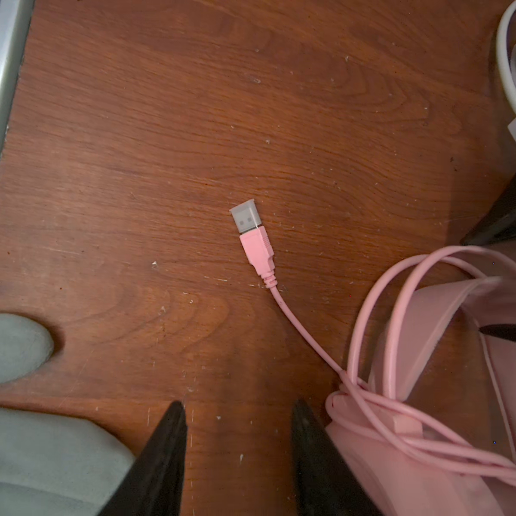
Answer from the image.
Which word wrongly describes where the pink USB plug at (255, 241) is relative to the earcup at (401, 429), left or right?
right
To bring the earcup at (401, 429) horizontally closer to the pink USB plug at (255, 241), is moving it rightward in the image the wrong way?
yes
